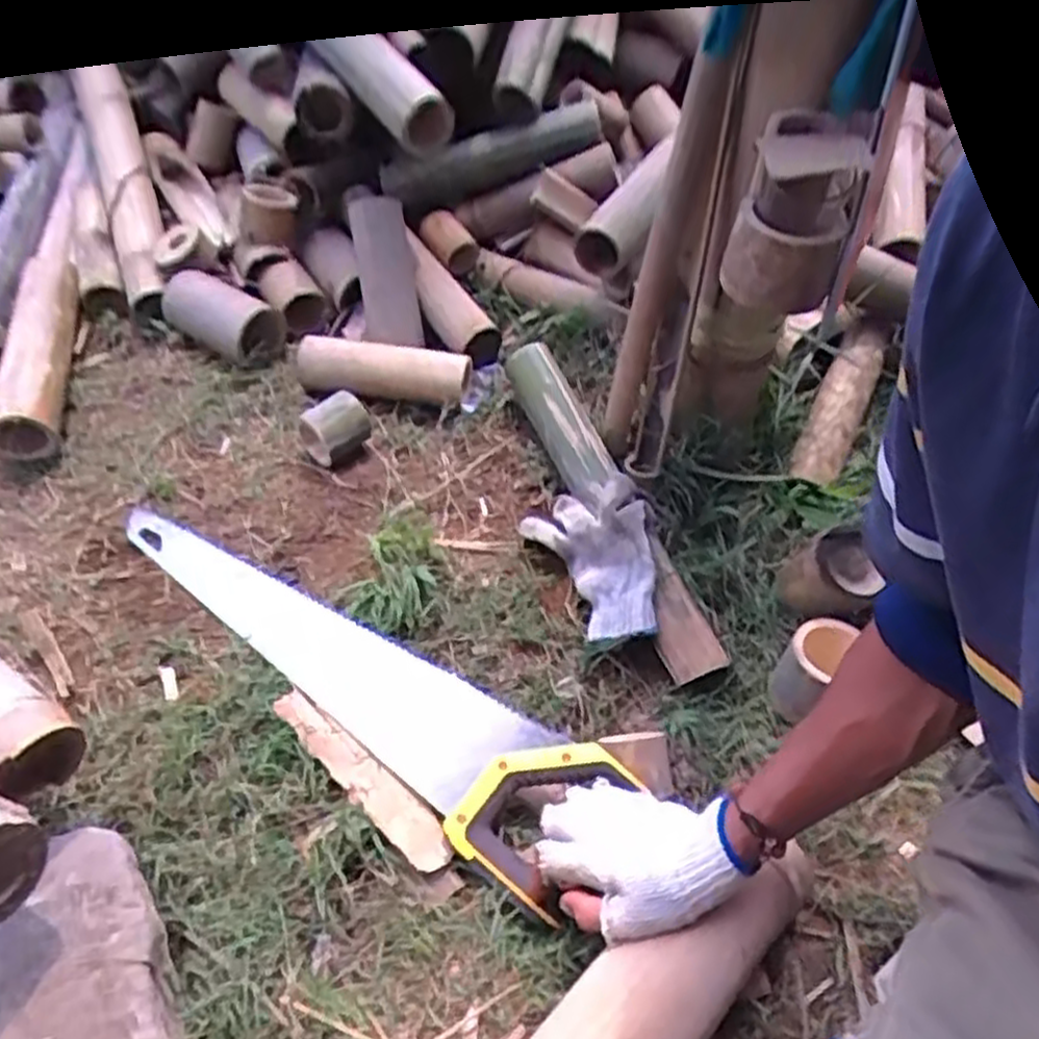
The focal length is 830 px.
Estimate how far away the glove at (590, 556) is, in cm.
82.6
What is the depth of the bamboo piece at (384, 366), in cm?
96.0
